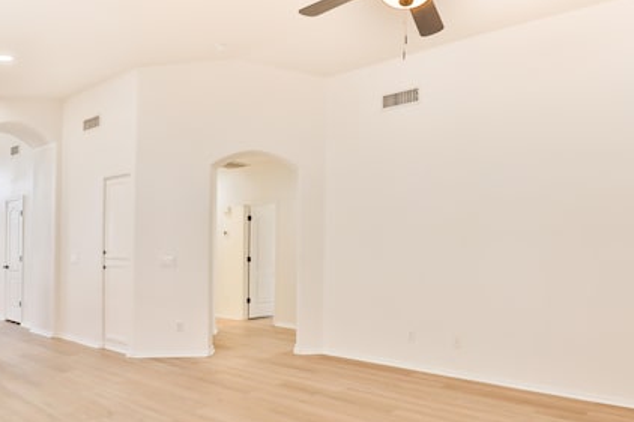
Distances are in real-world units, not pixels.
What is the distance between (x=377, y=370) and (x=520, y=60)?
3.45m

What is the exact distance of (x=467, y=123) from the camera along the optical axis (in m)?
4.91

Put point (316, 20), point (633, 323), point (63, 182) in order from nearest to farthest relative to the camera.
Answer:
point (633, 323) → point (316, 20) → point (63, 182)

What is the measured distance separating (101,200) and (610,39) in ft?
19.4

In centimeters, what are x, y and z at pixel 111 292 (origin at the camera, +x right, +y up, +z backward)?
(-260, -104, -610)

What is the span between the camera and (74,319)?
21.8 feet

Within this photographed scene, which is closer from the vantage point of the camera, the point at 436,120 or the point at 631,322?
the point at 631,322

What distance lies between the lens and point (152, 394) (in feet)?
13.7

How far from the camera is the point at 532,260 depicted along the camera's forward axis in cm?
438

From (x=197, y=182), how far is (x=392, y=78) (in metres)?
2.59

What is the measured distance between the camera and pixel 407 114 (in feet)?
17.7

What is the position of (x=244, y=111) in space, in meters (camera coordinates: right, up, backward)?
(-0.87, 1.19, -5.91)

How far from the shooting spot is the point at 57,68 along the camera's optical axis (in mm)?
5881

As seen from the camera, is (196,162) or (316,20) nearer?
(316,20)

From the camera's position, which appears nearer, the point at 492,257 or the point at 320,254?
the point at 492,257

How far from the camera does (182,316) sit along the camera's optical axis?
5.66 m

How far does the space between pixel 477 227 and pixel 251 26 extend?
117 inches

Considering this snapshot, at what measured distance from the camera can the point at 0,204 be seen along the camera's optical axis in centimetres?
891

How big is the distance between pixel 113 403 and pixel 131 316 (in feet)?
6.13

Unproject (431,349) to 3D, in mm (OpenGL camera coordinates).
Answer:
(1232, -1482, -4957)

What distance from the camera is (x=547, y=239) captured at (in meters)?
4.32

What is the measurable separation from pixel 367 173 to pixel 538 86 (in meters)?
2.02

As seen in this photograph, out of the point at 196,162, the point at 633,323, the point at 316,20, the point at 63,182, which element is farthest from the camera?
the point at 63,182
